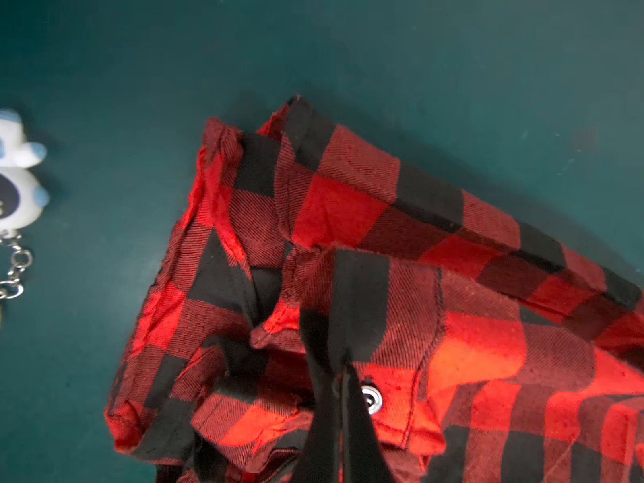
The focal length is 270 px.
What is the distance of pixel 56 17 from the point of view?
0.118 metres

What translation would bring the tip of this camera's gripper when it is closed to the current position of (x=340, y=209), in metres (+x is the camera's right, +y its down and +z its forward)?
(0.004, -0.064, 0.039)

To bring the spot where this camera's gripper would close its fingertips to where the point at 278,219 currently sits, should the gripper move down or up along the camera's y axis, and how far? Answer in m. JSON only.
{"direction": "up", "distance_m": 0.059}

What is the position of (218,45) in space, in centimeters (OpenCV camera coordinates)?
(-4.7, -8.4, 12.6)

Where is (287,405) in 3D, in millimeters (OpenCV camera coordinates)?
(-17, 80, 144)

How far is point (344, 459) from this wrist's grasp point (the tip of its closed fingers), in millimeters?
30

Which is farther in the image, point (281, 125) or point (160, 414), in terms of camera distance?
point (160, 414)

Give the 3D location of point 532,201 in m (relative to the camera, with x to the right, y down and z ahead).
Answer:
(0.136, -0.024, 0.165)

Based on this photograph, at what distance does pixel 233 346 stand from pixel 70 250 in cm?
9.3

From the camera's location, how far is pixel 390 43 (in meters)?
0.132

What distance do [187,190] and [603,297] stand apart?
0.860 ft

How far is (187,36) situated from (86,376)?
0.588 feet

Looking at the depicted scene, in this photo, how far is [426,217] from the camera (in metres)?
0.137

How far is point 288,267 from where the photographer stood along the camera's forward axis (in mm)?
138

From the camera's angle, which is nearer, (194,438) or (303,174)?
(303,174)

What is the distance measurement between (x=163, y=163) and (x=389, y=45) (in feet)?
0.411

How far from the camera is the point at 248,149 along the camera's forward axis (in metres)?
0.131

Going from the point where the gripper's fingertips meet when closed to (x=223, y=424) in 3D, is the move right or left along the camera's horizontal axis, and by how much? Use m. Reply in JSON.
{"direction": "left", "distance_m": 0.055}

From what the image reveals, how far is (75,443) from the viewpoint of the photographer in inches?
6.98

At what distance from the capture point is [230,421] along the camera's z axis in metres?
0.141

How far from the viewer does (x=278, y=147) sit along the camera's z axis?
0.131 m

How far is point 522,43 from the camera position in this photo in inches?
5.42

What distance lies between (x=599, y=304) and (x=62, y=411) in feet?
1.121

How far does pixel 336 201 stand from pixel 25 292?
16.4 cm

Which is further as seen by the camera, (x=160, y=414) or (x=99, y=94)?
(x=160, y=414)
